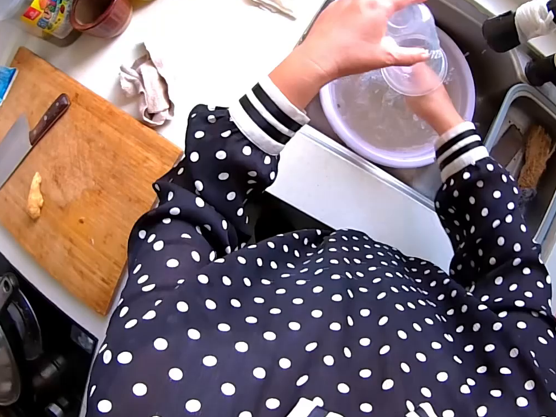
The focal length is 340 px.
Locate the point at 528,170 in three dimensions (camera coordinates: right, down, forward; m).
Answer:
(0.536, -0.083, 0.581)

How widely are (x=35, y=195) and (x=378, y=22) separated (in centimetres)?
62.1

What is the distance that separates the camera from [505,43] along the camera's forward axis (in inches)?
12.07

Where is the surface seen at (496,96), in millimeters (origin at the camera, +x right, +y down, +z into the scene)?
(491, -259, 623)

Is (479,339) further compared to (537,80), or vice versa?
(537,80)

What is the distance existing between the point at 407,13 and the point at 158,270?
33.1 centimetres

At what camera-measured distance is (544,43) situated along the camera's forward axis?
1.530 ft

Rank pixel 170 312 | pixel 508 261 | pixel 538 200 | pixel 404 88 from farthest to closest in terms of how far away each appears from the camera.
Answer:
pixel 538 200
pixel 404 88
pixel 508 261
pixel 170 312

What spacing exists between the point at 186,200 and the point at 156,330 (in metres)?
0.125

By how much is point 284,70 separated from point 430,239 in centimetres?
40.5

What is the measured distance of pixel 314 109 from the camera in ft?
2.372

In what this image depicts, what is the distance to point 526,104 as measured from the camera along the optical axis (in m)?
0.575

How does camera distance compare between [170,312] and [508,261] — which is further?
[508,261]

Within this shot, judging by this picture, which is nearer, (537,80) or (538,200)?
(537,80)

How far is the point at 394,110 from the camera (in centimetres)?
64.1

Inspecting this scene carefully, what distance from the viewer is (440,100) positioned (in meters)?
0.373

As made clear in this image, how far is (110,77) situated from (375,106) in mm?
513

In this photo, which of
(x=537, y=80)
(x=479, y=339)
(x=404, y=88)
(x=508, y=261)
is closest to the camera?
(x=479, y=339)

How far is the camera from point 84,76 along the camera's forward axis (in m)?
0.537

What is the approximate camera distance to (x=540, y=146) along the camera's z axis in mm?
562

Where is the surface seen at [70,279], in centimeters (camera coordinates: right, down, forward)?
(-39.6, 13.3, 54.4)

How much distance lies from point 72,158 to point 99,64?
181mm

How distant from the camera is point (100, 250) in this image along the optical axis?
21.20 inches
